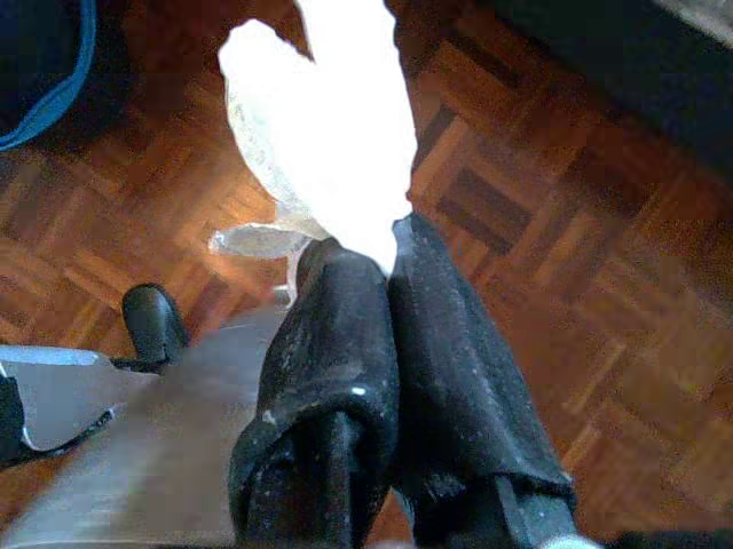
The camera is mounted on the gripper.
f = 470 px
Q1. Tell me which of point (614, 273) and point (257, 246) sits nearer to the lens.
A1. point (257, 246)

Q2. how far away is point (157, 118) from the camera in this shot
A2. 618 mm

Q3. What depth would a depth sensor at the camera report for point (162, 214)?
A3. 639 mm

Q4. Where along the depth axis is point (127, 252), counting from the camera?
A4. 649 mm

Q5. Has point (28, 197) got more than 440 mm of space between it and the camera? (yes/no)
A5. yes

